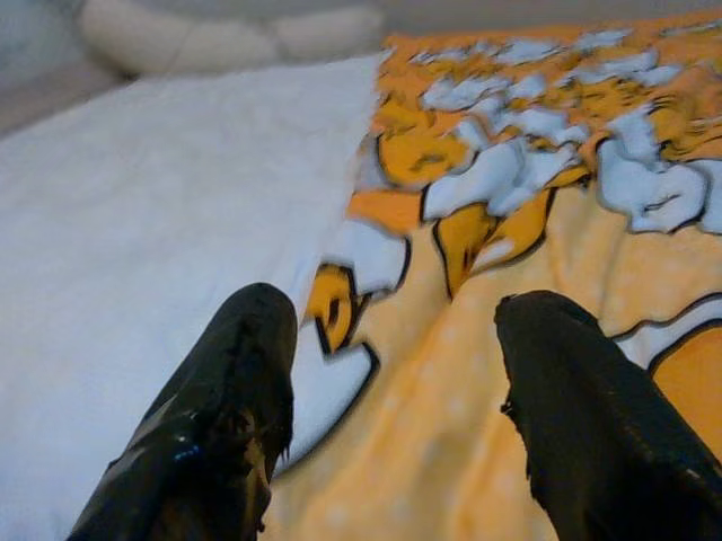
Which is farther away in this picture, the point at <240, 272> or the point at <349, 366>?
=> The point at <240, 272>, by depth.
Camera distance of the point at <244, 202>? I need it in cm.
=> 51.4 cm.
Looking at this photo, what's the depth of the point at <650, 299>? I need it in cm.
=> The point at <650, 299> sits about 27.0 cm away.
